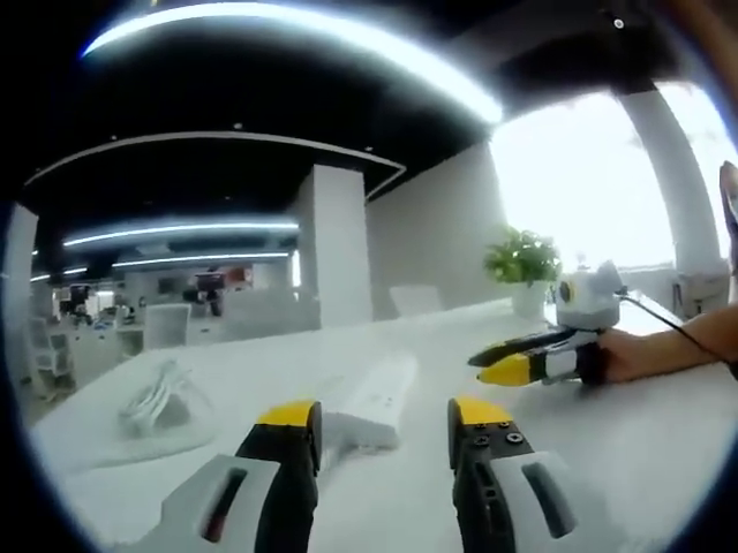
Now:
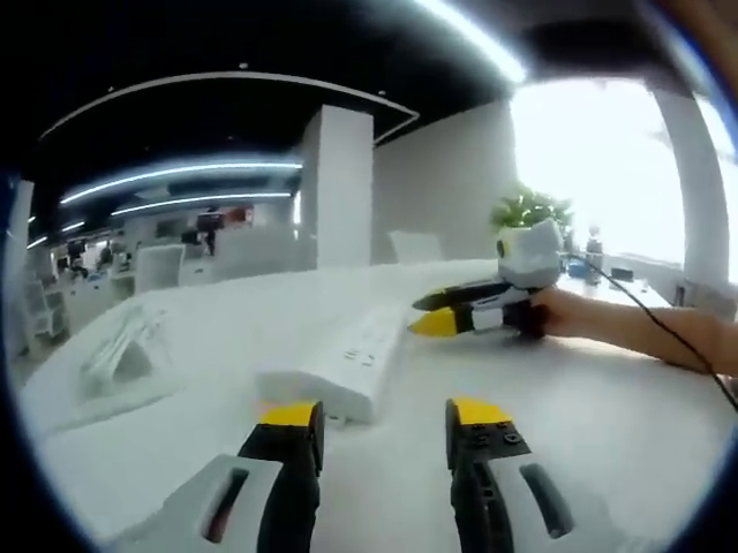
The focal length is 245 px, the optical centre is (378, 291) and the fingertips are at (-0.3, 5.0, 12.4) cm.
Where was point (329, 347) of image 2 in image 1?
[352, 393]
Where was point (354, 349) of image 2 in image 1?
[375, 394]
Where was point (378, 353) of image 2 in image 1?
[397, 395]
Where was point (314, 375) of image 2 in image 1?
[342, 413]
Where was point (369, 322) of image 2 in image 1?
[386, 370]
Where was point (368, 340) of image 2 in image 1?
[386, 386]
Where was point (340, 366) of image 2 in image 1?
[364, 407]
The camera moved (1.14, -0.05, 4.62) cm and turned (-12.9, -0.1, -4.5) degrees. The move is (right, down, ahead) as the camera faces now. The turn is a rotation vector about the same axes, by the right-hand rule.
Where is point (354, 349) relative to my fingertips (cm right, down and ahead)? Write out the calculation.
Same point in image 1: (375, 394)
Lens distortion: small
Without the rotation = (375, 394) rotated by (12.9, 0.1, 4.5) degrees = (370, 333)
Disparity in x = 370 - 354 = 16 px
Pixels from centre = 370 - 378 = -8 px
Depth = (focal length · move right - pixels from centre · move ahead) / disparity = (245 · 1.14 - (-8) · 4.62) / 16 = (279.3 - (-36.96)) / 16 = 316.26 / 16 = 19.8 cm
Right of the camera = (x - centre x) · depth / focal length = (354 - 378) · 19.8 / 245 = -1.9 cm
Down from the camera = (y - centre y) · depth / focal length = (349 - 291) · 19.8 / 245 = 4.7 cm
Offset = (right, down, depth) - fingertips = (-1.9, 4.7, 19.8) - (-0.3, 5.0, 12.4) = (-1.6, -0.3, 7.4) cm
Between the fingers? no
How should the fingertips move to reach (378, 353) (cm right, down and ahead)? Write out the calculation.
Same point in image 1: (397, 395)
Lens distortion: too large to triangulate
Estimated depth ≈ 19.4 cm
Right of the camera = (x - centre x) · depth / focal length = (378 - 378) · 19.4 / 245 = 0.0 cm
Down from the camera = (y - centre y) · depth / focal length = (353 - 291) · 19.4 / 245 = 4.9 cm
Offset = (right, down, depth) - fingertips = (0.0, 4.9, 19.4) - (-0.3, 5.0, 12.4) = (0.3, -0.1, 7.0) cm
Between the fingers? no
